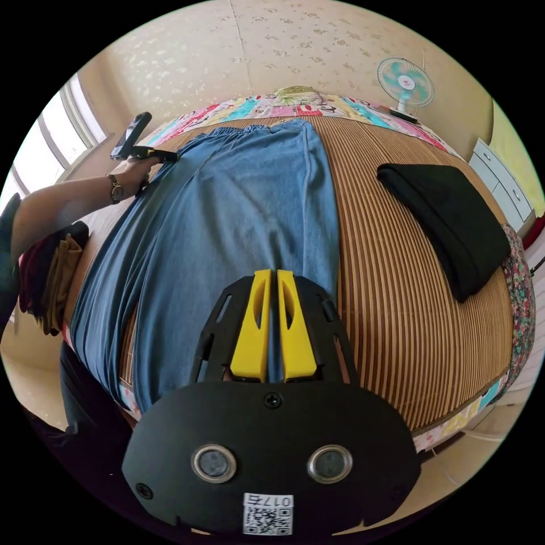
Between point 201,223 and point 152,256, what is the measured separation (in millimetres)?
85

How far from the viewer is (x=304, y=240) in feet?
0.499

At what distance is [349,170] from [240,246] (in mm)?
227

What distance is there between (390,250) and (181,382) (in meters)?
0.269

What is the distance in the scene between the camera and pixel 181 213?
0.212m

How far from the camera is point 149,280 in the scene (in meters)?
0.175

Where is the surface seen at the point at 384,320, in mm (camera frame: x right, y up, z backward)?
(109, -41, -128)

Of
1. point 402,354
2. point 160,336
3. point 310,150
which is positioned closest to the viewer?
point 402,354

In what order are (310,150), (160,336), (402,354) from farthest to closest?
1. (310,150)
2. (160,336)
3. (402,354)

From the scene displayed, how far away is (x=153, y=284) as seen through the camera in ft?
0.573

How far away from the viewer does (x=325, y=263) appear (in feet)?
0.460

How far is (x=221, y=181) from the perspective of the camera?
0.237 metres

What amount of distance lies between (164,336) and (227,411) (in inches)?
6.04

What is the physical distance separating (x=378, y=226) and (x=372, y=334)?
130 mm

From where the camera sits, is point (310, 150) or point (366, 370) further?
point (310, 150)

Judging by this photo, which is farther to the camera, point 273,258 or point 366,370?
point 273,258

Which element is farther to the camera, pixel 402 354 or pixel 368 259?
pixel 368 259

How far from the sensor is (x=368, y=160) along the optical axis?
0.228 meters

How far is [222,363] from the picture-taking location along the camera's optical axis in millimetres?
61

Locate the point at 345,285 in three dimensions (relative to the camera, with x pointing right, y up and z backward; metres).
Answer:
(0.072, -0.007, -0.147)

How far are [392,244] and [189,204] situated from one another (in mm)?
293

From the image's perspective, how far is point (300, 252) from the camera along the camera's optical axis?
168mm

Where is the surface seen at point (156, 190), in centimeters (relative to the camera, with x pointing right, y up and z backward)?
(-25.7, 19.4, -26.4)
